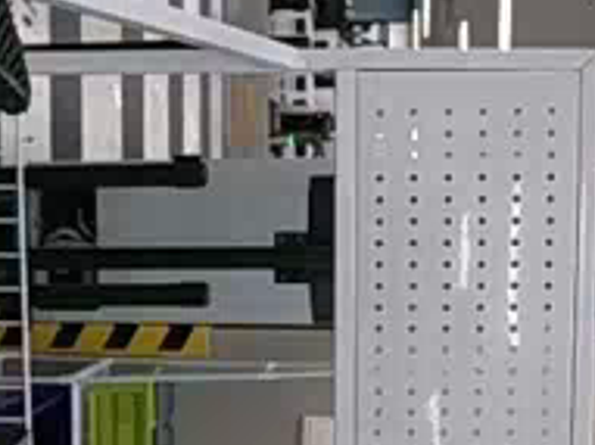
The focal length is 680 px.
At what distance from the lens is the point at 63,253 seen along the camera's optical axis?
1480 mm

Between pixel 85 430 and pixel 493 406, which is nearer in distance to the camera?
pixel 493 406

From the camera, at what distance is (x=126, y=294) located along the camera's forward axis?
5.726 feet

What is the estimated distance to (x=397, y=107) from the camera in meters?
0.500

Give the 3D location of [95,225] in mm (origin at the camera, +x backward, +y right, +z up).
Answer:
(-2324, -697, -13)

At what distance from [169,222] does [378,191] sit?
74.40 inches

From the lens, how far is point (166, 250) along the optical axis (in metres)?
1.454

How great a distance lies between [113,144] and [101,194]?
2.557ft

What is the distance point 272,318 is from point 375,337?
1761 millimetres

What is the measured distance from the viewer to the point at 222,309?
226.2 centimetres

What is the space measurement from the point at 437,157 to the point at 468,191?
0.034m

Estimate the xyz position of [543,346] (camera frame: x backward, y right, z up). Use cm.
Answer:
(-49.7, 18.3, -9.3)

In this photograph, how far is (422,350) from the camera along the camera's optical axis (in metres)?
0.501

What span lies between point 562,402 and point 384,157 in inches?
8.94

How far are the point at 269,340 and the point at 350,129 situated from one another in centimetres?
178.5

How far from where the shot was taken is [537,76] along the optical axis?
49.6 cm

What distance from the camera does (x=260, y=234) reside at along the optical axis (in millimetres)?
2273

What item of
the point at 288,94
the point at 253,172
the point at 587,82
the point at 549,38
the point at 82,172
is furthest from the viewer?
the point at 288,94

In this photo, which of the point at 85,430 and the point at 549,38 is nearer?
the point at 85,430

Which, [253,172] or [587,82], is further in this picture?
[253,172]

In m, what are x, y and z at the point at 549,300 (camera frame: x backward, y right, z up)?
(-0.497, 0.186, -0.058)

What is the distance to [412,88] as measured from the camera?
499mm

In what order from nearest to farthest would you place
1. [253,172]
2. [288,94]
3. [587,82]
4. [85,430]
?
1. [587,82]
2. [85,430]
3. [253,172]
4. [288,94]
